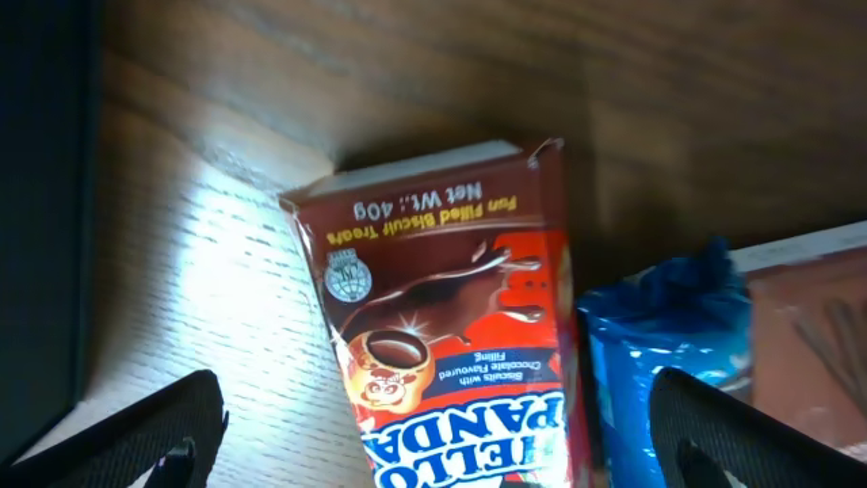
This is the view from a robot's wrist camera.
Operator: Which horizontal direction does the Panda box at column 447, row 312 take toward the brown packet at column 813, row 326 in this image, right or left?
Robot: Right.
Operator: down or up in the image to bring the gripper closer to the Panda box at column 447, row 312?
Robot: Up.
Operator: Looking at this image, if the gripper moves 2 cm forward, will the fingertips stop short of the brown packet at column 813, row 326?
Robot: Yes.
